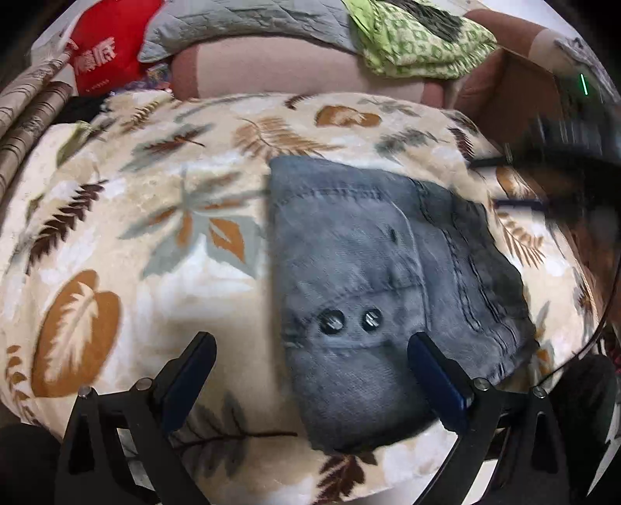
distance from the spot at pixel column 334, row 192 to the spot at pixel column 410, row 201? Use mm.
Just about 67 millimeters.
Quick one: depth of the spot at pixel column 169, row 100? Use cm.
The spot at pixel column 169, row 100 sits about 42.8 centimeters away.
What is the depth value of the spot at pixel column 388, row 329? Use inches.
About 4.7 inches from the camera.
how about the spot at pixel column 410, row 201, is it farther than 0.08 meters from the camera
Yes.
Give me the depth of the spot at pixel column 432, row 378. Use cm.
The spot at pixel column 432, row 378 sits about 7.9 centimeters away.
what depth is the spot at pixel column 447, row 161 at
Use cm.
Close to 28.0 centimeters.
